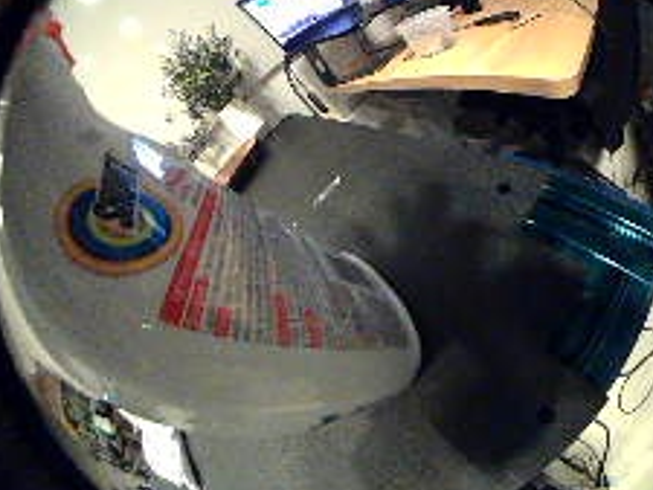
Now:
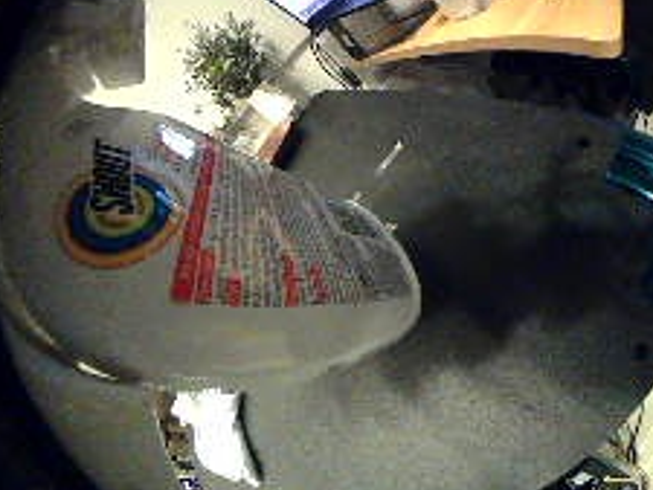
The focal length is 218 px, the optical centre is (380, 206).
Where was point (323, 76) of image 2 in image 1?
[294, 99]
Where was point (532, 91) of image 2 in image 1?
[498, 126]
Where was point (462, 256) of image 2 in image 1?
hidden
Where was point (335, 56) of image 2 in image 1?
[307, 81]
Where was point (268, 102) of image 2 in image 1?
[238, 119]
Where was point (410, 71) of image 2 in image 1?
[382, 100]
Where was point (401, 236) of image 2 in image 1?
hidden
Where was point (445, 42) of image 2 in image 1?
[407, 77]
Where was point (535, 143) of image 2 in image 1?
[463, 186]
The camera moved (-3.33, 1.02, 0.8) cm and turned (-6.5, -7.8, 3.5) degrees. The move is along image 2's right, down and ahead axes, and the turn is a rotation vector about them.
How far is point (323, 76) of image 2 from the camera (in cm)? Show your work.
Same point in image 1: (294, 99)
Lens distortion: too large to triangulate
Depth ≈ 72.2 cm
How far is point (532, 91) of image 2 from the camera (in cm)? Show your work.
Same point in image 1: (498, 126)
Lens distortion: too large to triangulate
Depth ≈ 63.8 cm
